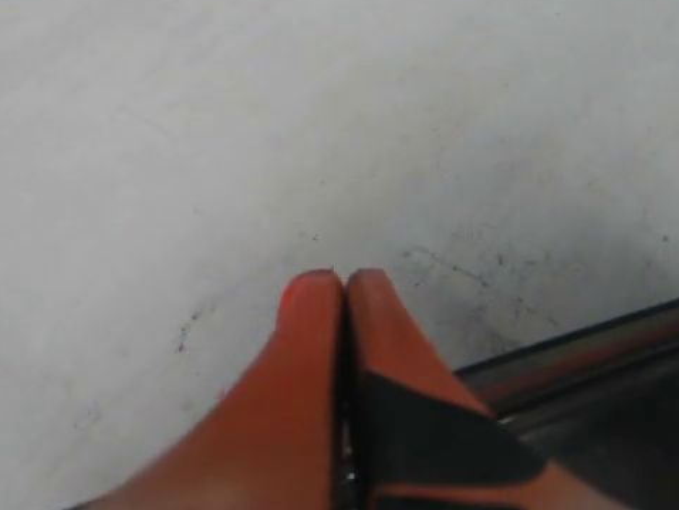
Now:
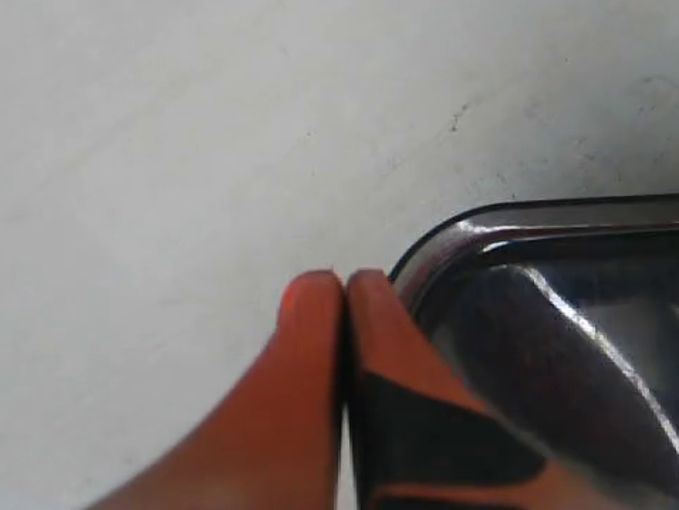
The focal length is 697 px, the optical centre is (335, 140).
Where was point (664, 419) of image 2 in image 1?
out of view
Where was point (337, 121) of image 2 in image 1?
[14, 361]
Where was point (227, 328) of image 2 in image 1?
out of view
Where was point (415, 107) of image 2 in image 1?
[128, 325]
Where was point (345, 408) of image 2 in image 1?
on the gripper
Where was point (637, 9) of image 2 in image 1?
[386, 174]
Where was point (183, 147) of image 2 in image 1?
out of view
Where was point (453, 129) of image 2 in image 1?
[180, 349]
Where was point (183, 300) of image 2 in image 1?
out of view
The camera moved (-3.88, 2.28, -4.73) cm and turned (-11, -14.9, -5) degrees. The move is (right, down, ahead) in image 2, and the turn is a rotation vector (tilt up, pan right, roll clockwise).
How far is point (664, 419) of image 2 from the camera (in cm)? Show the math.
Match in image 1: out of view, so can't triangulate
Depth by eye ~ 21.1 cm
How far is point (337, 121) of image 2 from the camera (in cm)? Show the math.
Match in image 1: (14, 361)
Lens distortion: small
Corrected for the turn = (14, 361) rotated by (11, 14.9, 5) degrees = (212, 191)
Parallax in x = 212 - 337 = -125 px
Pixels from centre = 212 - 335 = -123 px
Depth = (focal length * move right - pixels from centre * move ahead) / parallax = (697 * (-3.88) - (-123) * (-4.73)) / (-125) = (-2704.36 - 581.79) / (-125) = -3286.15 / (-125) = 26.3 cm
